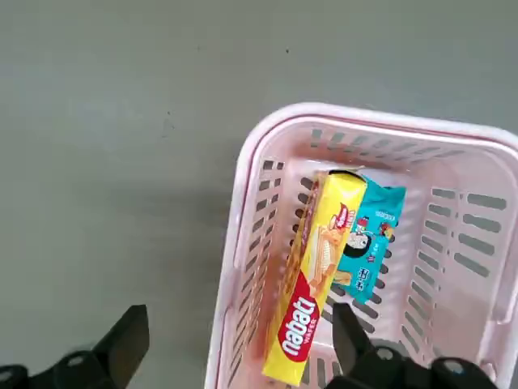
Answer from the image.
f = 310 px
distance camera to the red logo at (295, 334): 27.6 cm
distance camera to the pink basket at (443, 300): 26.8 cm
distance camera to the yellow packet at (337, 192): 26.0 cm
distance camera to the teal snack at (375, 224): 31.6 cm
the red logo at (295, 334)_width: 2.7 cm
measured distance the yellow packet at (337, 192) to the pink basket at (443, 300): 13.2 cm
